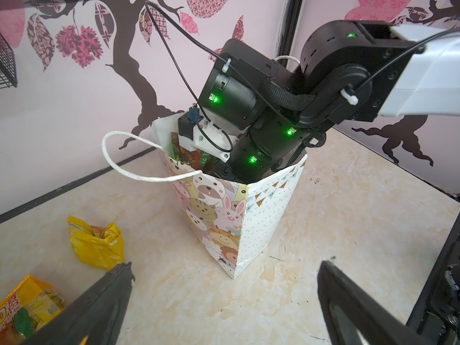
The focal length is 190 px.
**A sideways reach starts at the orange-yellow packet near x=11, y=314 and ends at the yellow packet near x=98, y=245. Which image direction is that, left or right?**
right

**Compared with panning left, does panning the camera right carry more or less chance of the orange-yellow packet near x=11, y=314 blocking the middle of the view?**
less

